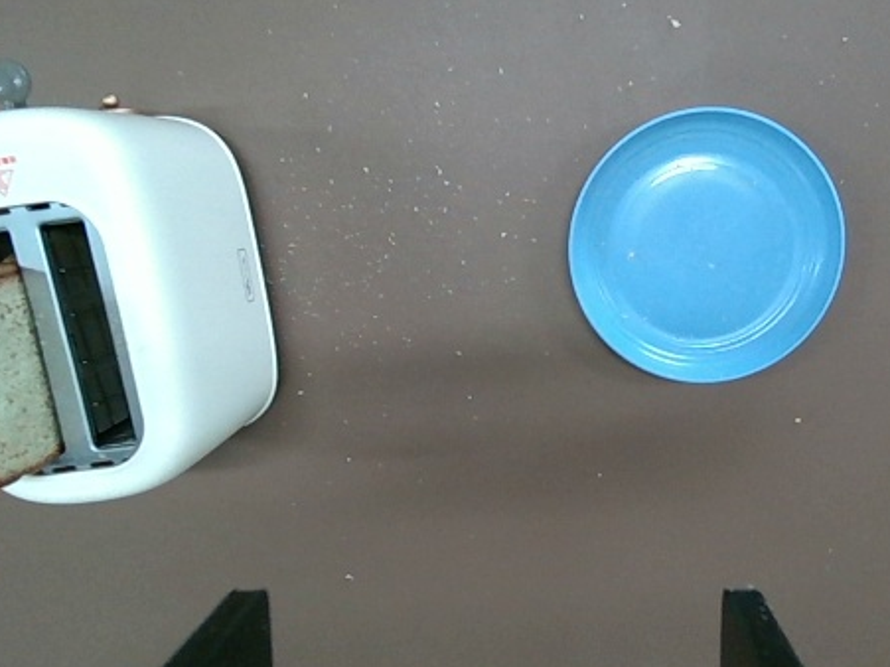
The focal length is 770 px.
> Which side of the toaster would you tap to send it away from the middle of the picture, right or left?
right
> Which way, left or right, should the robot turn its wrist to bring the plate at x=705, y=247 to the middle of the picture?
right
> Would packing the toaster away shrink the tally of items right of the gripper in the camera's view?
no
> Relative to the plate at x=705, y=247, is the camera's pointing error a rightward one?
no
